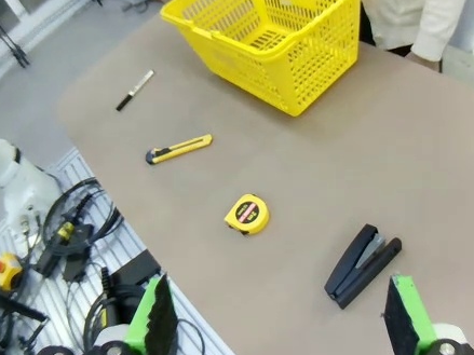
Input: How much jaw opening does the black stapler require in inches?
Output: 2.1 in wide.
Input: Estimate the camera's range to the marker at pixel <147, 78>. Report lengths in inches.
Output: Somewhere near 37.0 in.
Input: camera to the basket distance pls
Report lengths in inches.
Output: Its depth is about 35.1 in.
